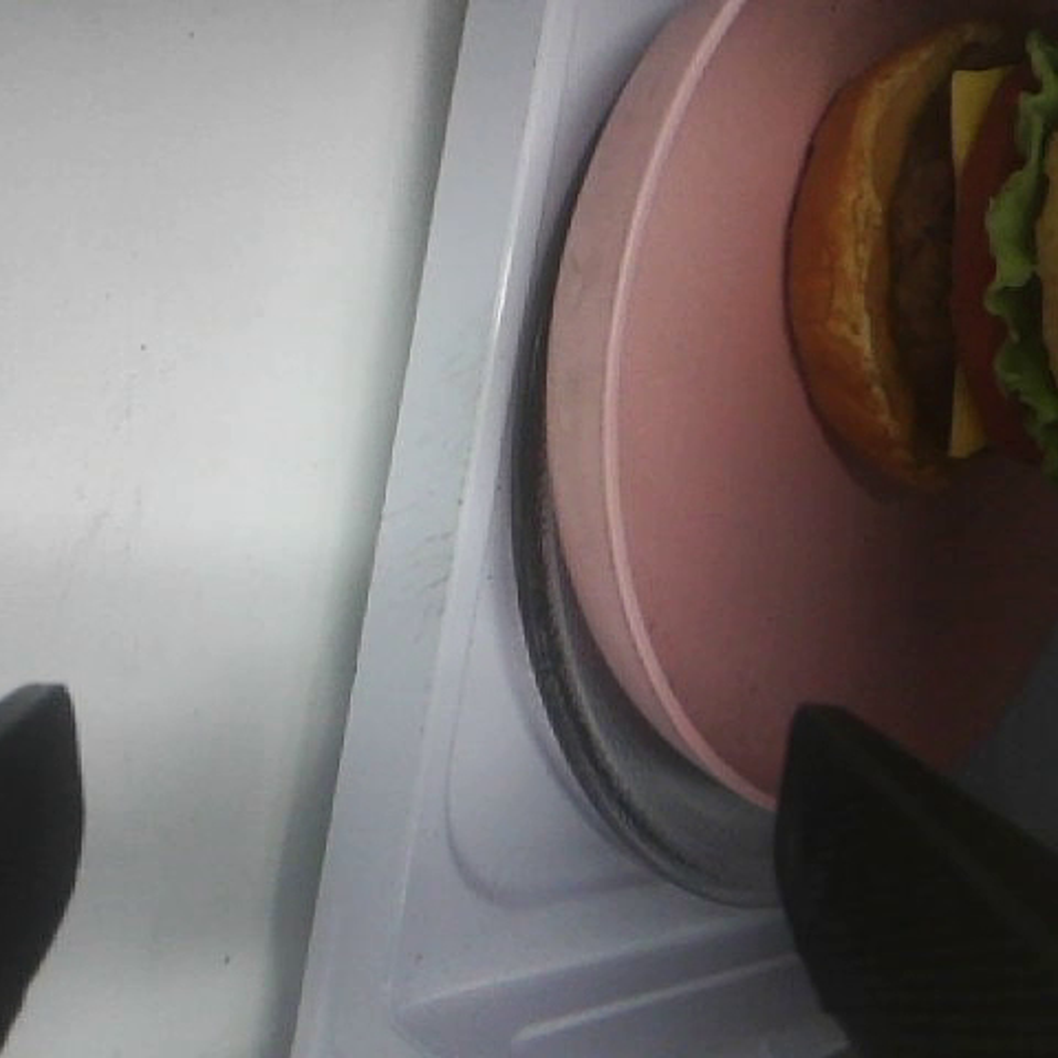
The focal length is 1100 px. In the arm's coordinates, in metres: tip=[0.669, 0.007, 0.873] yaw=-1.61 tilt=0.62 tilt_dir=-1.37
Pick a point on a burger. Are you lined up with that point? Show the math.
Burger: pixel (966, 274)
Going straight down, the gripper lands at: (73, 530)
Error right in the image ≈ 0.155 m
Error up in the image ≈ 0.051 m
Image right, in the arm's axes = (cos(yaw), sin(yaw)) = (cos(-1.61), sin(-1.61)) = (-0.039, -0.999)
Image up, in the arm's axes = (-sin(yaw), cos(yaw)) = (0.999, -0.039)
Move = error right * image right + error up * image up = 0.155 * (-0.039, -0.999) + 0.051 * (0.999, -0.039) = (0.045, -0.157) m
Target = tip + move = (0.669, 0.007) + (0.045, -0.157) = (0.714, -0.150) m
Distance to move = sqrt(0.045^2 + (-0.157)^2) = 0.163 m
Lined up (within 0.02 m)? 0.163 >= 0.02, so no
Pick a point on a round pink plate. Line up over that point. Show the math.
Round pink plate: pixel (757, 578)
Going straight down, the gripper lands at: (73, 530)
Error right in the image ≈ 0.148 m
Error up in the image ≈ -0.022 m
Image right, in the arm's axes = (cos(yaw), sin(yaw)) = (cos(-1.61), sin(-1.61)) = (-0.039, -0.999)
Image up, in the arm's axes = (-sin(yaw), cos(yaw)) = (0.999, -0.039)
Move = error right * image right + error up * image up = 0.148 * (-0.039, -0.999) + (-0.022) * (0.999, -0.039) = (-0.028, -0.147) m
Target = tip + move = (0.669, 0.007) + (-0.028, -0.147) = (0.641, -0.140) m
Distance to move = sqrt((-0.028)^2 + (-0.147)^2) = 0.150 m
Lined up already (within 0.02 m)? 0.150 >= 0.02, so no
